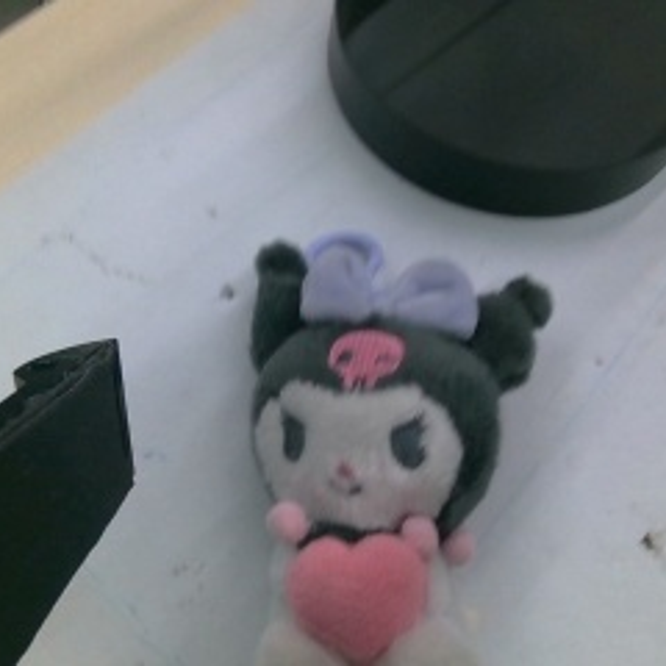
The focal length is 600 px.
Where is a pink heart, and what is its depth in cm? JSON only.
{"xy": [356, 586], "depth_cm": 12.6}
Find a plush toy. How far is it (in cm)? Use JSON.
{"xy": [389, 356], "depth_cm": 14.5}
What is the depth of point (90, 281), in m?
0.21
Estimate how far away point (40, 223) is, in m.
0.21
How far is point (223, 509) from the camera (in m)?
0.18
